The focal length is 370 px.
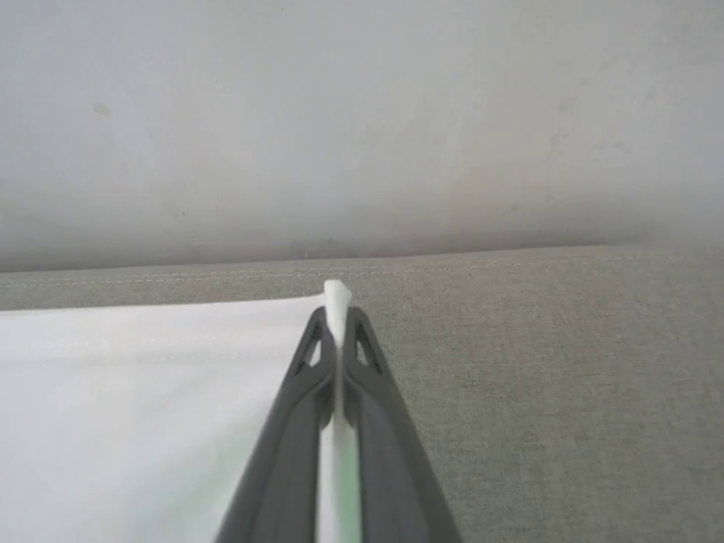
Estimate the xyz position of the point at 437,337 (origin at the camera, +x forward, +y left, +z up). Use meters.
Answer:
(0.199, -0.039, -0.035)

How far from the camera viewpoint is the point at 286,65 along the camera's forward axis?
179 millimetres

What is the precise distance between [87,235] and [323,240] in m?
0.21

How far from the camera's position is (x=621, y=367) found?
0.614 ft

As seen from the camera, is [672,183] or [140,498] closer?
[140,498]

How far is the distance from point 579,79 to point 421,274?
13.0 cm

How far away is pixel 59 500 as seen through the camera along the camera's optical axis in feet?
0.50

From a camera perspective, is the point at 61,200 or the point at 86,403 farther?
the point at 61,200

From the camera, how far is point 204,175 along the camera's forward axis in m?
0.25

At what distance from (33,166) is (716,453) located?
16.46 inches

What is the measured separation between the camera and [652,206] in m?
0.30

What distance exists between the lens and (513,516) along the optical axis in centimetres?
15.4

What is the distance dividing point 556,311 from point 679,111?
13.5cm

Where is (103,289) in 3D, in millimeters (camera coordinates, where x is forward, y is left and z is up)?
(254, 186, -13)

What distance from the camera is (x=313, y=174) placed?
0.26m

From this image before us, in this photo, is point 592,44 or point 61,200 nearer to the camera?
point 592,44

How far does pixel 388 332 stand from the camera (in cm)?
20.0
